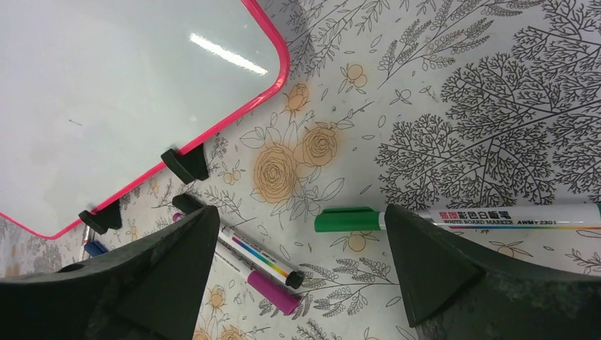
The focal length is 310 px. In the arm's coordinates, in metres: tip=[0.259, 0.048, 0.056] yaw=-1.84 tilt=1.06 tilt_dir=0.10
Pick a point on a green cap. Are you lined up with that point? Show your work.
Green cap: at (356, 219)
Going straight down, the gripper lands at: (345, 207)
Offset right in the image ≈ 0.009 m
Offset up in the image ≈ -0.007 m
Image right, in the arm's axes = (cos(yaw), sin(yaw)) = (cos(-1.84), sin(-1.84)) = (-0.266, -0.964)
Image up, in the arm's axes = (-sin(yaw), cos(yaw)) = (0.964, -0.266)
Move = offset right × image right + offset up × image up = 0.009 × (-0.266, -0.964) + (-0.007) × (0.964, -0.266) = (-0.009, -0.007) m
Goal = tip + move = (0.259, 0.048) + (-0.009, -0.007) = (0.250, 0.041) m
Distance to move = √((-0.009)² + (-0.007)²) = 0.011 m
Lined up (within 0.02 m)? 0.011 < 0.02, so yes
